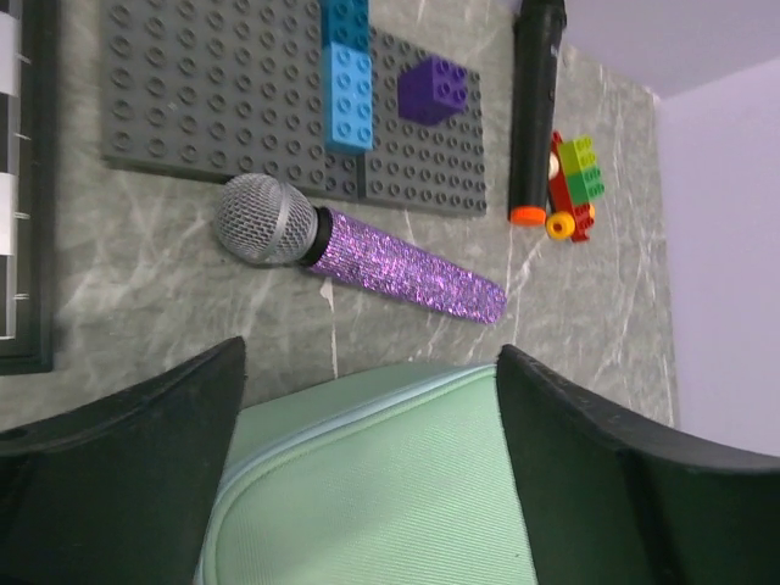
[request] How far do I need to slide sideways to line up with the chessboard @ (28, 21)? Round it. Don't use digits.
[reply] sixteen centimetres to the left
[request] How far forward until the jaws are level with the microphone @ (266, 222)? Round it. Don't use digits.
[reply] eleven centimetres
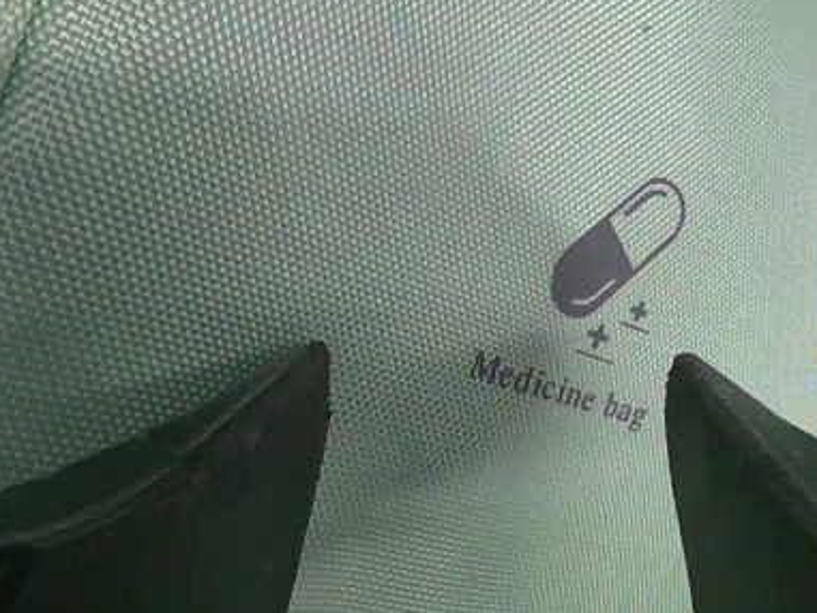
[request] How far forward until the jaws are level with the green fabric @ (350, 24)? Round it. Don't use digits.
[reply] four centimetres
